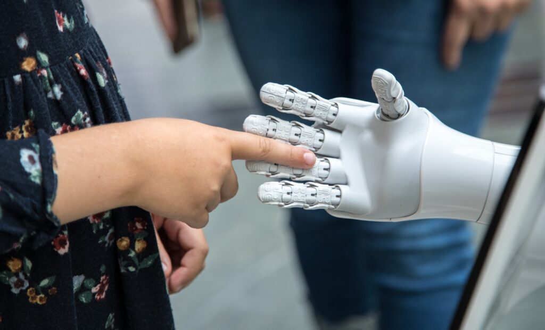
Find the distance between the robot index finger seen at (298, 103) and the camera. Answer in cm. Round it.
81
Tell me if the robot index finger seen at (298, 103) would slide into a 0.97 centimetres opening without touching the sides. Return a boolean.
False
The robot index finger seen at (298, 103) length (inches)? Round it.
3
